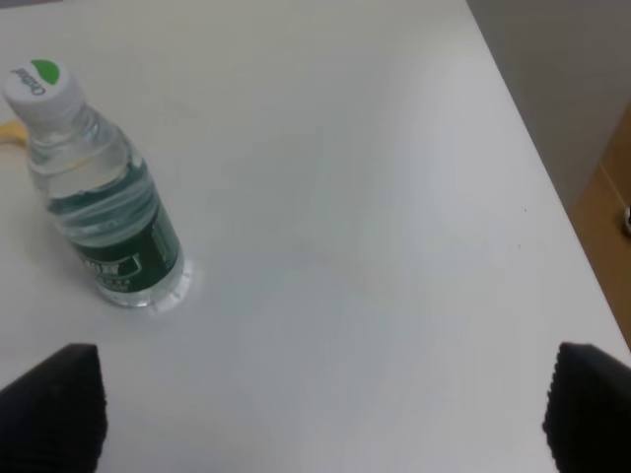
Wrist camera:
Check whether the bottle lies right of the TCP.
No

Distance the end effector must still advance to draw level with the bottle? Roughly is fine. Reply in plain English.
0.20 m from the fingertips.

